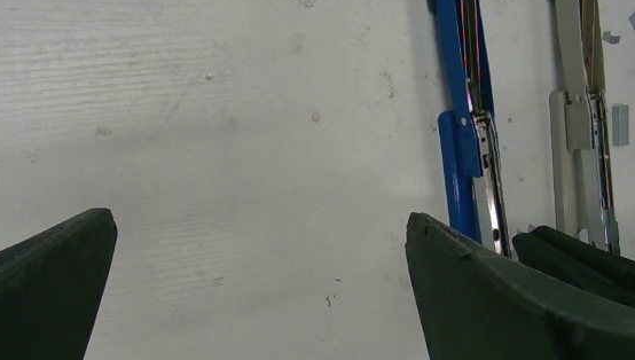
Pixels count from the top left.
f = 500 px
(1) What's the depth to the surface at (392, 320)? Answer in cm.
Solution: 38.4
(2) From this vantage point, how far off is the surface at (383, 347)? Answer in cm.
Solution: 38.4
(3) Let me know the depth of the surface at (523, 54). Answer in cm.
Solution: 40.2
(4) Check whether the surface at (132, 17) lies at a greater depth than the surface at (400, 154).
Solution: no
(5) Estimate the camera's range to the surface at (483, 296). Answer in cm.
Solution: 9.7
(6) Could you estimate how far the surface at (16, 255) is from the camera? Answer in cm.
Solution: 9.9
(7) Estimate the distance that separates the surface at (132, 17) and the surface at (383, 347). Answer in cm.
Solution: 29.2
